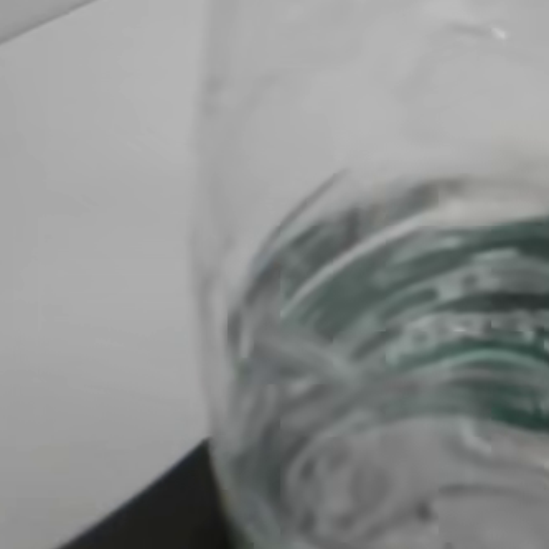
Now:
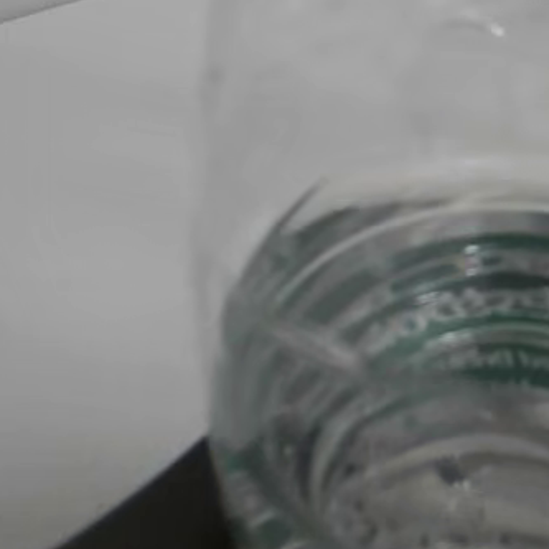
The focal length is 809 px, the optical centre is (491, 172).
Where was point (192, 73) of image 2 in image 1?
[195, 86]
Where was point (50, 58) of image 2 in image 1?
[58, 87]
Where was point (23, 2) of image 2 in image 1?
[21, 31]
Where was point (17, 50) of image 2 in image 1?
[25, 82]
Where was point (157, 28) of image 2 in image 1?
[154, 44]
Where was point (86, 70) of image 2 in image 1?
[95, 95]
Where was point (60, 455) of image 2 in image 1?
[143, 464]
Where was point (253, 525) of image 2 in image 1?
on the gripper
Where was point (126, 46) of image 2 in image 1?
[128, 67]
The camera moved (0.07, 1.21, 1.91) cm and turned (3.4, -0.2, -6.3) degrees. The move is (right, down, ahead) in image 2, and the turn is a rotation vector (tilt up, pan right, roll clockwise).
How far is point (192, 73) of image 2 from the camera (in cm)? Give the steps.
In image 1: (195, 86)
Lens distortion: small
With the camera's turn undone = (195, 86) rotated by (-3.4, 0.2, 6.3) degrees = (208, 103)
Shift in y = 103 - 73 = 30 px
Pixels from centre = 103 - 172 = -69 px
Depth = (focal length * move down - pixels from centre * move ahead) / shift = (809 * 1.21 - (-69) * 1.91) / 30 = (978.89 - (-131.79)) / 30 = 1110.68 / 30 = 37.0 cm
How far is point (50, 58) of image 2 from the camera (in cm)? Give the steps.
In image 1: (58, 87)
Lens distortion: small
With the camera's turn undone = (58, 87) rotated by (-3.4, 0.2, 6.3) degrees = (73, 89)
Shift in y = 89 - 58 = 31 px
Pixels from centre = 89 - 172 = -83 px
Depth = (focal length * move down - pixels from centre * move ahead) / shift = (809 * 1.21 - (-83) * 1.91) / 31 = (978.89 - (-158.53)) / 31 = 1137.42 / 31 = 36.7 cm
